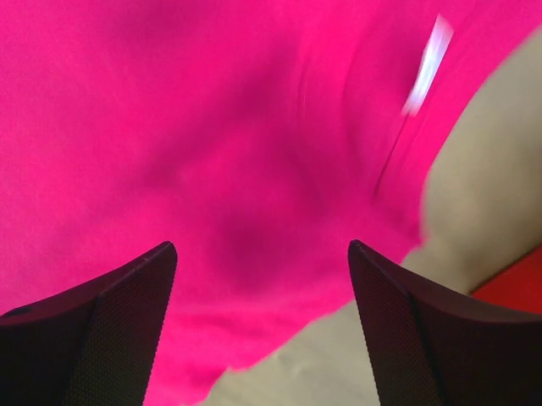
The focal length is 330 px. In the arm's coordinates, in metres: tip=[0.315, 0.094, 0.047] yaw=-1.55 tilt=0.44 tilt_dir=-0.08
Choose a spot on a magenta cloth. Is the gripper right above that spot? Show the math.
Magenta cloth: at (226, 128)
Spot straight below the gripper: (259, 213)
Error right in the picture ≈ -0.014 m
Error up in the picture ≈ 0.047 m
Picture right, in the arm's axes = (cos(yaw), sin(yaw)) = (cos(-1.55), sin(-1.55)) = (0.021, -1.000)
Picture up, in the arm's axes = (-sin(yaw), cos(yaw)) = (1.000, 0.021)
Move = error right * picture right + error up * picture up = -0.014 * (0.021, -1.000) + 0.047 * (1.000, 0.021) = (0.047, 0.015) m
New position = tip + move = (0.315, 0.094) + (0.047, 0.015) = (0.362, 0.109) m
Distance to move = sqrt(0.047^2 + 0.015^2) = 0.049 m
Lined up (within 0.02 m)? 0.049 >= 0.02, so no
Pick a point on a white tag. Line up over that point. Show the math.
White tag: at (441, 35)
Spot straight below the gripper: (259, 213)
Error right in the picture ≈ 0.084 m
Error up in the picture ≈ 0.086 m
Picture right, in the arm's axes = (cos(yaw), sin(yaw)) = (cos(-1.55), sin(-1.55)) = (0.021, -1.000)
Picture up, in the arm's axes = (-sin(yaw), cos(yaw)) = (1.000, 0.021)
Move = error right * picture right + error up * picture up = 0.084 * (0.021, -1.000) + 0.086 * (1.000, 0.021) = (0.088, -0.082) m
New position = tip + move = (0.315, 0.094) + (0.088, -0.082) = (0.403, 0.012) m
Distance to move = sqrt(0.088^2 + (-0.082)^2) = 0.120 m
Already lined up (within 0.02 m)? 0.120 >= 0.02, so no
